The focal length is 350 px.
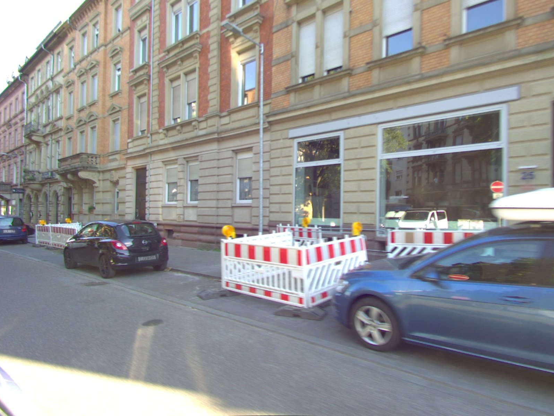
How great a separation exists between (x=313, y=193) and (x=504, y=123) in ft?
21.6

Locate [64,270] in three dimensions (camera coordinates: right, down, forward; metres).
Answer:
(-6.33, 1.82, 10.28)

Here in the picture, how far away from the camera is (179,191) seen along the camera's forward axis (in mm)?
15558

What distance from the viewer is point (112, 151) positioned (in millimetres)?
20887

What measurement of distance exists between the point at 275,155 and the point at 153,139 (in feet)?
27.2

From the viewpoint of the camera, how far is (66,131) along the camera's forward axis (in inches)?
1014

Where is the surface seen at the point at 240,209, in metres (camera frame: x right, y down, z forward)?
(-1.39, 0.07, 13.16)

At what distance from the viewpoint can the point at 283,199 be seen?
11598 mm

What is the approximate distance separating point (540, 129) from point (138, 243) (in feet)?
31.2

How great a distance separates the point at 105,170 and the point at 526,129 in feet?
67.9

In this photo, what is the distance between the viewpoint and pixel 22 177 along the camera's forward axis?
35.5 metres

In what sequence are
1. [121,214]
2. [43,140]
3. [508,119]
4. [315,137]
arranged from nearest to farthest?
1. [508,119]
2. [315,137]
3. [121,214]
4. [43,140]

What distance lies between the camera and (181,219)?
15448 mm

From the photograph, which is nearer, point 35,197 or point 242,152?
point 242,152

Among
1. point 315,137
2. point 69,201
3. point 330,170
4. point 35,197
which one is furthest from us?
point 35,197

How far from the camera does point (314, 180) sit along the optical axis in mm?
13491

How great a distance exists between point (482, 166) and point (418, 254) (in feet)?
30.9

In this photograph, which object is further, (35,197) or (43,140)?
(35,197)

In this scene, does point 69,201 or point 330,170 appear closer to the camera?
point 330,170

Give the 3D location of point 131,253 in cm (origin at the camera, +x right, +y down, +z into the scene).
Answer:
(-369, 112, 873)

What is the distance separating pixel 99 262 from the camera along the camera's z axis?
9.01 meters

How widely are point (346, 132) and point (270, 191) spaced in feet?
11.0

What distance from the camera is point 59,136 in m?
27.4
